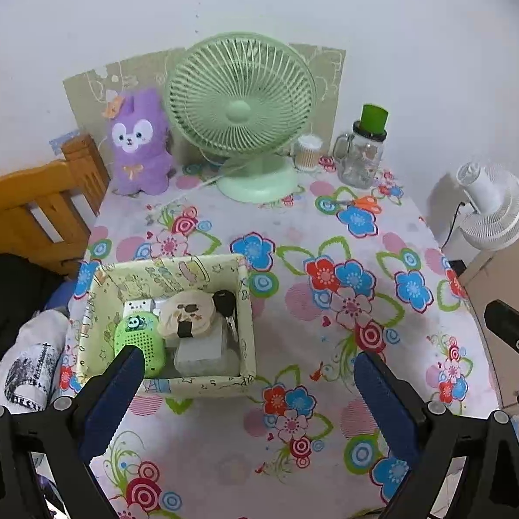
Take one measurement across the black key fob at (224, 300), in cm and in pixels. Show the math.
True size ≈ 3.8 cm
Edges: (221, 290), (229, 317)
Size in the image = √((229 - 221)² + (317 - 290)²) = 28 px
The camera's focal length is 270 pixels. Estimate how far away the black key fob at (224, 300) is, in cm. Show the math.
Depth = focal length × true size / size in the image = 270 × 3.8 / 28 = 36.6 cm
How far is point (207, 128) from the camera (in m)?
0.34
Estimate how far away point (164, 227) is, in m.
0.48
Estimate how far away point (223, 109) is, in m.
0.31
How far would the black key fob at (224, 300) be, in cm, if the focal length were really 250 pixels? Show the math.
Depth = focal length × true size / size in the image = 250 × 3.8 / 28 = 33.9 cm
